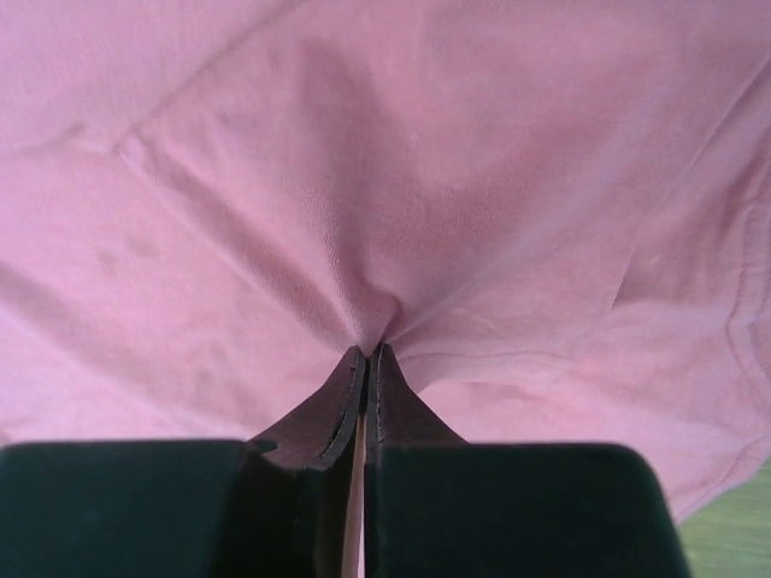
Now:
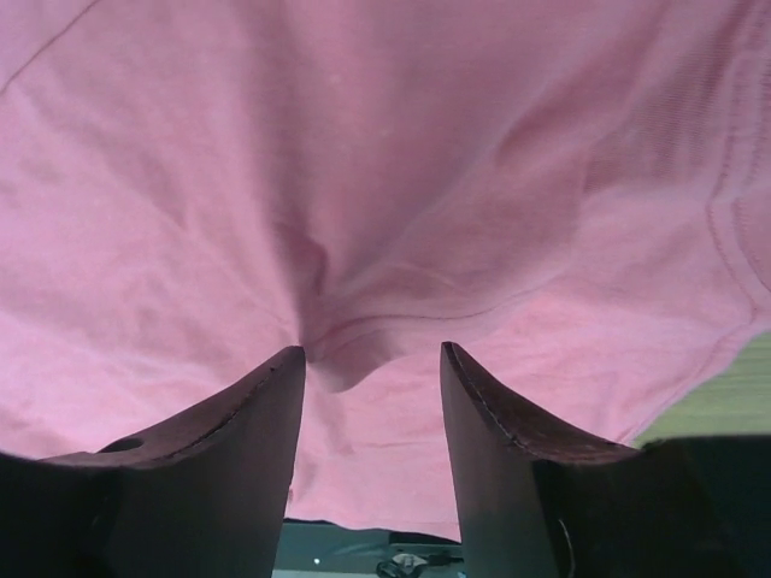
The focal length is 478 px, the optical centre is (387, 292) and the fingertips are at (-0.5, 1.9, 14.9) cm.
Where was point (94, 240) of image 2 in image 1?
[171, 307]
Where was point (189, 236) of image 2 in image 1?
[258, 311]
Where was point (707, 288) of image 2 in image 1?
[729, 397]
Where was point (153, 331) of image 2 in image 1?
[207, 392]
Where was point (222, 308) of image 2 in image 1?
[273, 377]
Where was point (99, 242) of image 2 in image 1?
[175, 309]
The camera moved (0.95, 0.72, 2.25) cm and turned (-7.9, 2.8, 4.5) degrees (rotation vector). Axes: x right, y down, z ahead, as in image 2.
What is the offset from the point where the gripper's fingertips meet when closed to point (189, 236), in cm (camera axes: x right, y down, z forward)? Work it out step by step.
Match in image 1: (258, 311)
Lens distortion: small
Corrected for the turn = (258, 311) rotated by (7.9, -2.8, -4.5) degrees = (232, 256)
Parallax in x = 232 - 189 = 43 px
Pixels from centre = 232 - 387 = -155 px
Depth = (focal length × move right - pixels from centre × move ahead) / parallax = (478 × 0.95 - (-155) × 2.25) / 43 = (454.1 - (-348.75)) / 43 = 802.85 / 43 = 18.7 cm
Right of the camera = (x - centre x) × depth / focal length = (189 - 387) × 18.7 / 478 = -7.7 cm
Down from the camera = (y - centre y) × depth / focal length = (236 - 292) × 18.7 / 478 = -2.2 cm
Offset = (right, down, depth) - fingertips = (-7.7, -2.2, 18.7) - (-0.5, 1.9, 14.9) = (-7.2, -4.1, 3.8) cm
Is that point where the fingertips would close? no
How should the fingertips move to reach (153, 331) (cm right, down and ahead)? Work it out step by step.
Match in image 1: (207, 392)
Lens distortion: small
Corrected for the turn = (207, 392) rotated by (7.9, -2.8, -4.5) degrees = (190, 341)
Parallax in x = 190 - 153 = 37 px
Pixels from centre = 190 - 387 = -197 px
Depth = (focal length × move right - pixels from centre × move ahead) / parallax = (478 × 0.95 - (-197) × 2.25) / 37 = (454.1 - (-443.25)) / 37 = 897.35 / 37 = 24.3 cm
Right of the camera ≈ -12.0 cm
Down from the camera ≈ 2.0 cm
Offset = (right, down, depth) - fingertips = (-12.0, 2.0, 24.3) - (-0.5, 1.9, 14.9) = (-11.5, 0.1, 9.4) cm
Is that point where the fingertips would close? no
